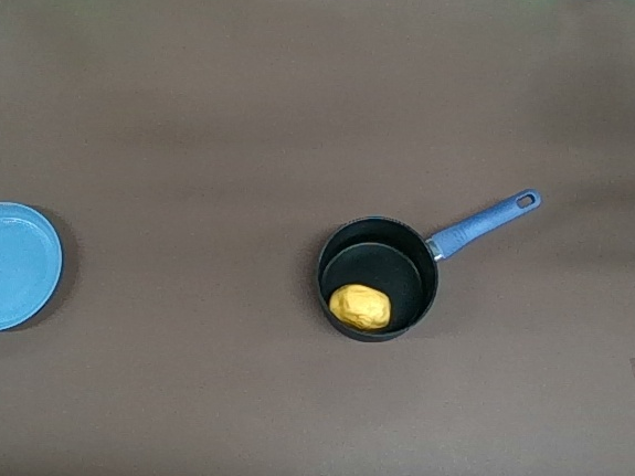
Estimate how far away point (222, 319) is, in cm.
106.4
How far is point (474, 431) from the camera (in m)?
1.015
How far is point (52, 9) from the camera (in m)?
1.233
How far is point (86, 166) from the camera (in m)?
1.145
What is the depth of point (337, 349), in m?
1.052
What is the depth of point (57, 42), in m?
1.218
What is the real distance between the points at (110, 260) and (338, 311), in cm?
35.8
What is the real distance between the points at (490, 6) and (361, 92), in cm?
28.3
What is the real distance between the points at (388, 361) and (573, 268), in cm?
31.8
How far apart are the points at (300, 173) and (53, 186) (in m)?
0.390
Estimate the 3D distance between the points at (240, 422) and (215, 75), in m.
0.560
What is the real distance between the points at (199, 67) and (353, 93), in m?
0.261
